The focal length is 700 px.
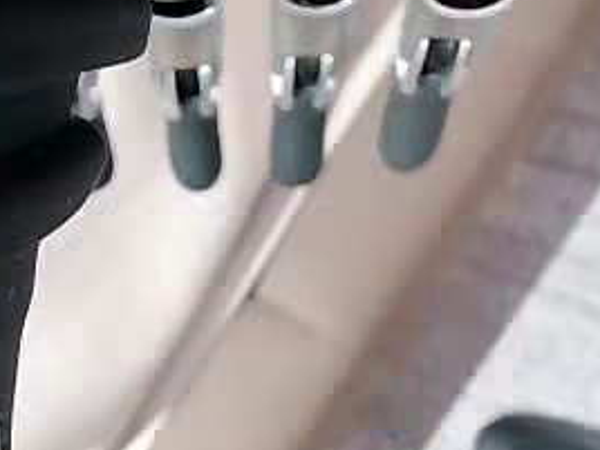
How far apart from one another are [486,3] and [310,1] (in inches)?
1.43

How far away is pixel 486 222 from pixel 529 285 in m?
0.062

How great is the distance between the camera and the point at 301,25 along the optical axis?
168 millimetres

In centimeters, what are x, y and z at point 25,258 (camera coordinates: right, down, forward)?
(-2.6, 0.3, 6.5)

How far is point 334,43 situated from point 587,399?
49.2cm

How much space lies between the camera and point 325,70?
18.0 centimetres

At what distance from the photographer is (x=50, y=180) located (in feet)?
0.208

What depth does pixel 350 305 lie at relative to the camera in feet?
1.509

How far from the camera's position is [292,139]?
7.68 inches

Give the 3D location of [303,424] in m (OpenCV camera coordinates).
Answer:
(0.003, 0.125, 0.438)

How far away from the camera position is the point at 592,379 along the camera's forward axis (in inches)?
22.89

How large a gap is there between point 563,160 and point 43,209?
2.005 feet

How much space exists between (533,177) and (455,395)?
0.616 feet

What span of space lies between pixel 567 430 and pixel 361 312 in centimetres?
23.1

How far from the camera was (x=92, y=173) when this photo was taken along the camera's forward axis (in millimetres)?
70

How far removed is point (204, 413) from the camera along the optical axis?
1.417 ft

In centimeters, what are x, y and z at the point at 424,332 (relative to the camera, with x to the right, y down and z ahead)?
(10.6, 9.3, 62.4)

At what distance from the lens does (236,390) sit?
1.434 ft
